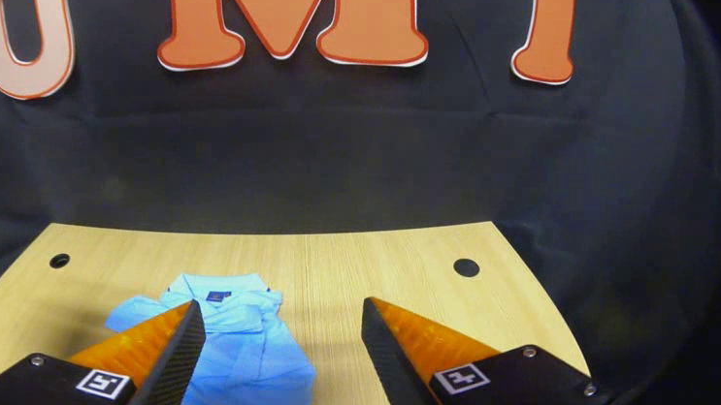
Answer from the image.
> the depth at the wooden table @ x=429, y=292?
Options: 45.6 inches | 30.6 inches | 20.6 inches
20.6 inches
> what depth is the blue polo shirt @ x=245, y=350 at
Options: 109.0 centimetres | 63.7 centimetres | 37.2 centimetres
37.2 centimetres
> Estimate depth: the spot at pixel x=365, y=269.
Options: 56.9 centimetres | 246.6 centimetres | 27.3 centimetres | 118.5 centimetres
56.9 centimetres
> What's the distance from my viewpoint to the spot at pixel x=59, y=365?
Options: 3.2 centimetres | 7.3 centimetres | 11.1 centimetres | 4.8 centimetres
4.8 centimetres
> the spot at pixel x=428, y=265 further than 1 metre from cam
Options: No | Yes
No
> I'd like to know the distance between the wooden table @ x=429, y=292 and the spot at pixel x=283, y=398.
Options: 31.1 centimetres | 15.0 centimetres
31.1 centimetres
